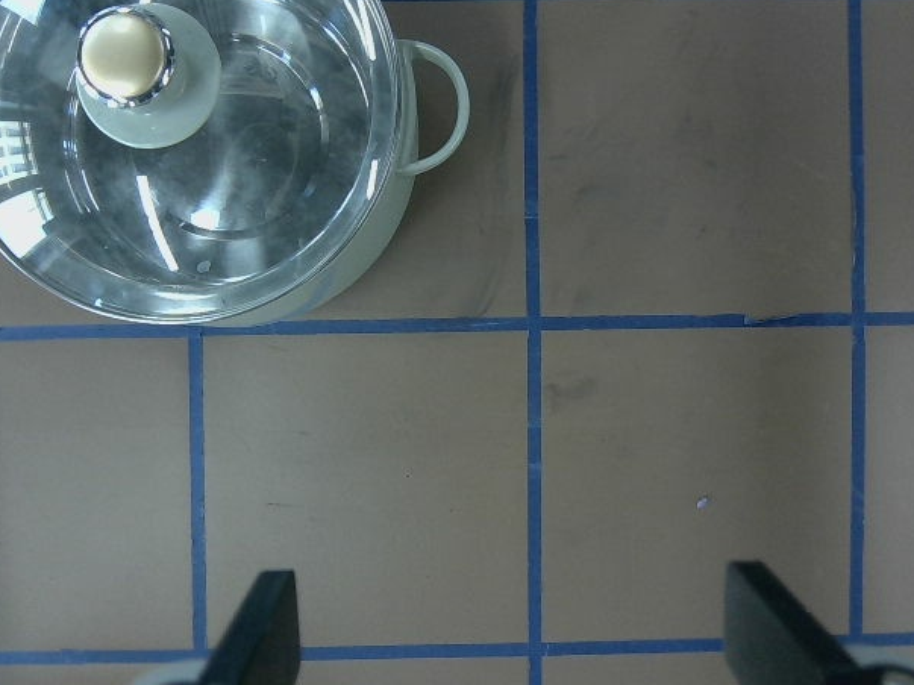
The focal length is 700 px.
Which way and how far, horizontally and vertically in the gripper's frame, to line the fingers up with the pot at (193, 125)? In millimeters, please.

Left by 137 mm; up by 136 mm.

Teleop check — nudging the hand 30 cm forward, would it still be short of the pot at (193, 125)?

No.

